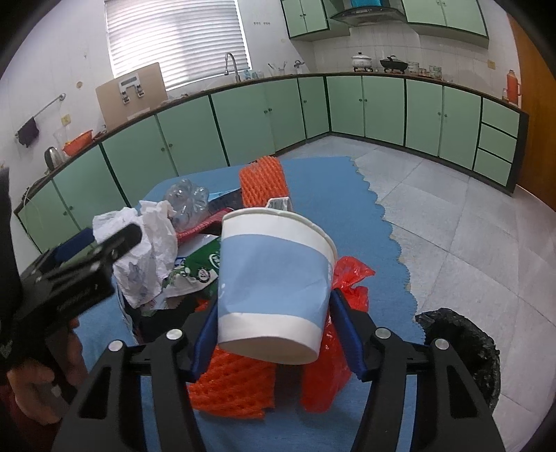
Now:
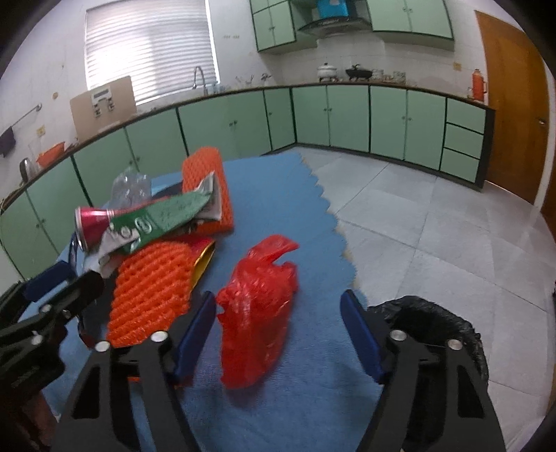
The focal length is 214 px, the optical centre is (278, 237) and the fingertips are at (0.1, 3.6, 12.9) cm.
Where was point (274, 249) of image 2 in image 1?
[351, 275]
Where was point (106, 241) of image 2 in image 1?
[180, 283]
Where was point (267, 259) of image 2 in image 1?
[345, 285]
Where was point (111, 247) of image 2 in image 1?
[186, 290]
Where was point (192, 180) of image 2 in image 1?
[254, 193]
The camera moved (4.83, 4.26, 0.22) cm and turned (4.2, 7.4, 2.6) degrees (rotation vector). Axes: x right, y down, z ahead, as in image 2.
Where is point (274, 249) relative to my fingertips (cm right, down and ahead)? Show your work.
Match in image 1: (351, 275)
Lens distortion: too large to triangulate
Estimated depth: about 16.0 cm
Right of the camera = (x - centre x) * depth / focal length = (274 - 278) * 16.0 / 214 = -0.3 cm
Down from the camera = (y - centre y) * depth / focal length = (249 - 237) * 16.0 / 214 = 0.9 cm
Offset = (right, down, depth) - fingertips = (-0.3, 0.9, 16.0) - (0.1, 3.6, 12.9) = (-0.4, -2.7, 3.1) cm
Is that point where the fingertips would close? no
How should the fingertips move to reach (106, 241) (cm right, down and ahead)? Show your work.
Match in image 1: (180, 283)
Lens distortion: noticeable, but triangulation still works here
With the camera's turn undone = (180, 283) rotated by (-4.2, -7.4, -2.6) degrees = (145, 309)
Parallax in y = 309 - 241 = 68 px
Pixels from centre = 309 - 237 = 72 px
Depth = (focal length * move down - pixels from centre * move ahead) / parallax = (214 * 4.26 - 72 * 0.22) / 68 = (911.64 - 15.84) / 68 = 895.8 / 68 = 13.2 cm
Right of the camera: about -14.0 cm
Down from the camera: about 0.3 cm
Offset = (right, down, depth) - fingertips = (-14.0, 0.3, 13.2) - (0.1, 3.6, 12.9) = (-14.1, -3.3, 0.3) cm
Is that point where the fingertips would close? no
